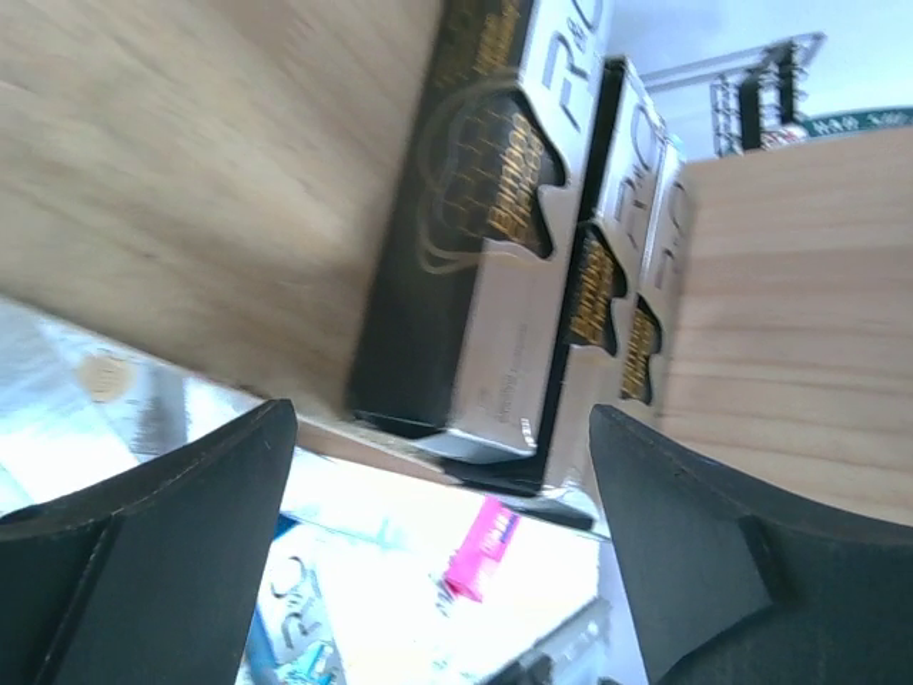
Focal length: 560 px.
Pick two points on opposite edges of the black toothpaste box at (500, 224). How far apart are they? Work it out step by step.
True span ≈ 6.1 cm
Opposite edges: (393, 207), (572, 237)
Span in pixels = √((572 - 393)² + (237 - 207)²) = 181 px
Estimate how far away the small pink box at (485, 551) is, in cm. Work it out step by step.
True span ≈ 4.1 cm
Opposite edges: (464, 541), (500, 559)
Span in pixels = √((500 - 464)² + (559 - 541)²) = 40 px
Depth = focal length · true span / span in pixels = 560 · 4.1 / 40 = 57.4 cm
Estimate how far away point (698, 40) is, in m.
0.606
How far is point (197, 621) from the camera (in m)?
0.095
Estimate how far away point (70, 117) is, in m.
0.110
